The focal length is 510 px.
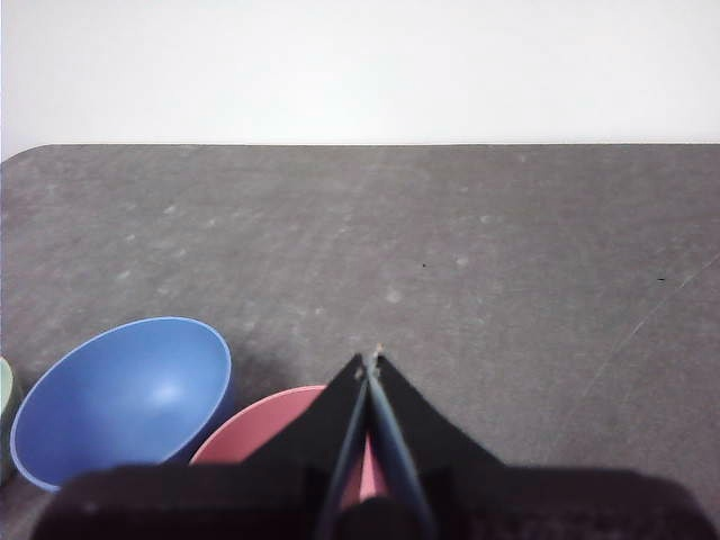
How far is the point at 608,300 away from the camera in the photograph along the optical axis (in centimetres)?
47.4

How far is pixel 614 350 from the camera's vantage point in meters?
0.428

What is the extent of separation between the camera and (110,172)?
32.32 inches

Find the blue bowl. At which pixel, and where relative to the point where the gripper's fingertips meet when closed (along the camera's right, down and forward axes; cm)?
(125, 394), offset (-20.0, 7.8, 28.6)

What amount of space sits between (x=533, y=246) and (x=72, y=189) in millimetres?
685

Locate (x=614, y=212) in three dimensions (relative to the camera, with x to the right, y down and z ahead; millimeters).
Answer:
(281, -64, 582)

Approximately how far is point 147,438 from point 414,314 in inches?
9.91

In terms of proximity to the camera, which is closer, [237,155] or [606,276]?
[606,276]

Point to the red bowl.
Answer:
[264, 432]

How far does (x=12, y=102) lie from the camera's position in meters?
0.905

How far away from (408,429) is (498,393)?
1.115 feet

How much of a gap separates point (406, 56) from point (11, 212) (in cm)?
61.9

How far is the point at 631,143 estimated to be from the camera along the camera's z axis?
2.316ft

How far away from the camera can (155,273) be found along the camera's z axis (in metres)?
0.588

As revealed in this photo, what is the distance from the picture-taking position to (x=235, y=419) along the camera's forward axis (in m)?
0.329

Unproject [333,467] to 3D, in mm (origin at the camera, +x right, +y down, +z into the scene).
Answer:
(-6, 31, 80)

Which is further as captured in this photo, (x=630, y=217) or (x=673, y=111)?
(x=673, y=111)

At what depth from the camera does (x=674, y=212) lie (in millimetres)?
569
